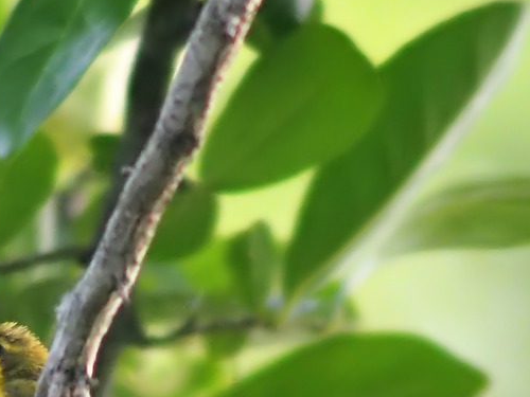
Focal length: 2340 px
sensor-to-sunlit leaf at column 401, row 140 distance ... 25.6 inches
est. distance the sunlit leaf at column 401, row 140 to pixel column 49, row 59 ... 5.2 inches
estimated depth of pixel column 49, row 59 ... 22.2 inches
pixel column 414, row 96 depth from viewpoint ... 25.4 inches
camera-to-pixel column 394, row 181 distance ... 25.7 inches
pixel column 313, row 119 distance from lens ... 24.3 inches
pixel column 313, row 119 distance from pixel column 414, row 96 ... 1.7 inches
